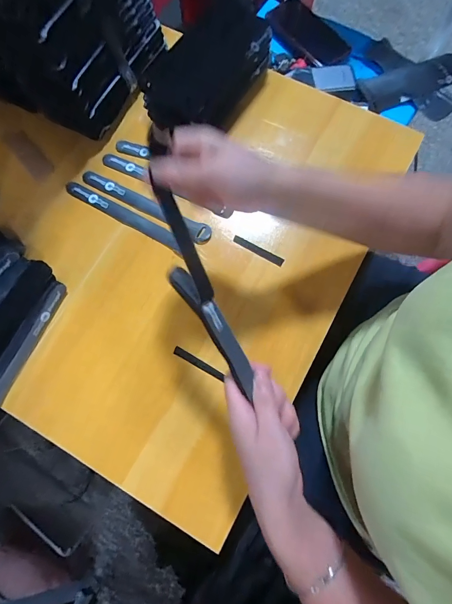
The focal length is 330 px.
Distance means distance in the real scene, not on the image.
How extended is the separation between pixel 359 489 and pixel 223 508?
163mm

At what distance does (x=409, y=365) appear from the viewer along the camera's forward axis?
9.36 inches

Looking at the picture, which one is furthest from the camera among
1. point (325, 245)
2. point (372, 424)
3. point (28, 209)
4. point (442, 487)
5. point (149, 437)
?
point (28, 209)

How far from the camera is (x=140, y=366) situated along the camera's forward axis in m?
0.390

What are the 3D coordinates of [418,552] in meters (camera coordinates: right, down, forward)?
(0.107, 0.139, 0.183)

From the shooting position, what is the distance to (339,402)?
38.9 centimetres

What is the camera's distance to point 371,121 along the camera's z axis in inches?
19.30

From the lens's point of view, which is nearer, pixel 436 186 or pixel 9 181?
pixel 436 186

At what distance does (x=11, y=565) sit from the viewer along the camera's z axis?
0.786m

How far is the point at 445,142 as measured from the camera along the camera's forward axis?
124.8cm

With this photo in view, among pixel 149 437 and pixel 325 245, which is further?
pixel 325 245

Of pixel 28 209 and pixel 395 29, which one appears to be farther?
pixel 395 29

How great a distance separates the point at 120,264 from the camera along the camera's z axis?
430 millimetres

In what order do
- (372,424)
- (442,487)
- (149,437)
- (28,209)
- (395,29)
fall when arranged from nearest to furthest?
(442,487) < (372,424) < (149,437) < (28,209) < (395,29)

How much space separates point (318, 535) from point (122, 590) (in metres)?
0.754

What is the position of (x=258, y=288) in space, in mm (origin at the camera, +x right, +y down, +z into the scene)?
(42, -18, 417)

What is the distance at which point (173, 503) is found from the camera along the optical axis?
13.75 inches

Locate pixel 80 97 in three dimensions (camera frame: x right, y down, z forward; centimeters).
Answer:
(-19.2, -26.9, 43.4)

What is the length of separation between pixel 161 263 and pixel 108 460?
0.235m

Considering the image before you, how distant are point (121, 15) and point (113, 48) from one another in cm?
4.6

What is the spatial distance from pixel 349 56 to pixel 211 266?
0.572 metres

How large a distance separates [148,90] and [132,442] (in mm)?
436

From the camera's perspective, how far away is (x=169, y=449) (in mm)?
365
